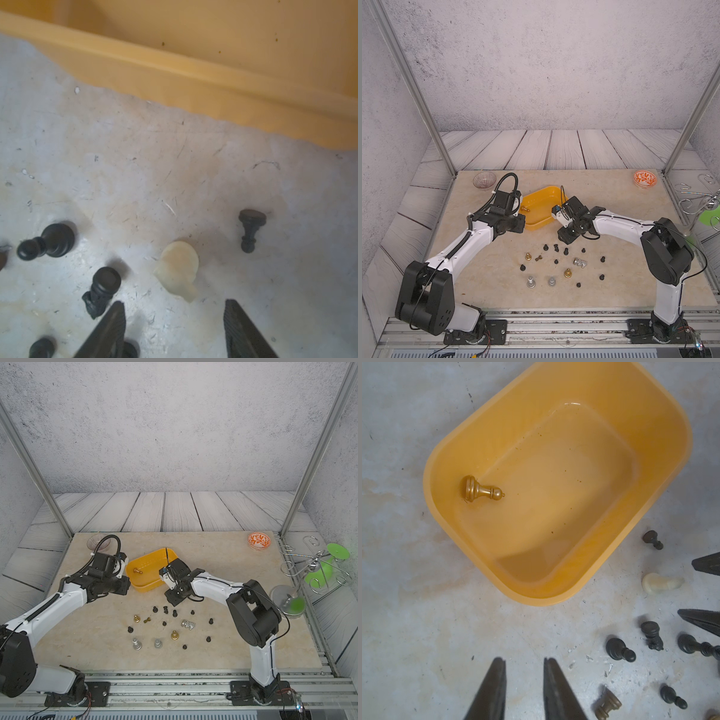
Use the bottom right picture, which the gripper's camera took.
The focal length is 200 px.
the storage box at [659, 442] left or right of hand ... Right
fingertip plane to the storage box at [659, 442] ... 7 inches
